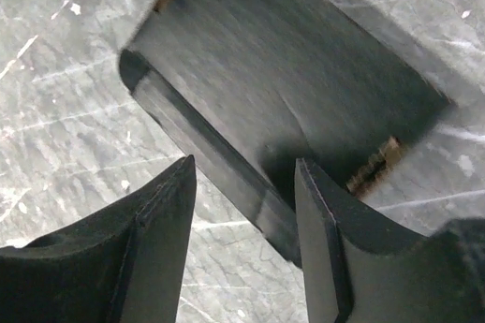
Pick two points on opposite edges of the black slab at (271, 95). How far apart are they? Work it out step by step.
True span ≈ 11.1 cm
Endpoints: (168, 6), (356, 169)
Apparent span = √((356 - 168)² + (169 - 6)²) = 249 px
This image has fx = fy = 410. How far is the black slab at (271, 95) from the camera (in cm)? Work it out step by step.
Depth = focal length · true span / apparent span = 410 · 11.1 / 249 = 18.3 cm
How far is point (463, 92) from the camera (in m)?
0.168
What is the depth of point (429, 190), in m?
0.176
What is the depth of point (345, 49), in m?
0.165
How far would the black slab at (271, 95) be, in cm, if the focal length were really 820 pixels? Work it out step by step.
Depth = focal length · true span / apparent span = 820 · 11.1 / 249 = 36.6 cm
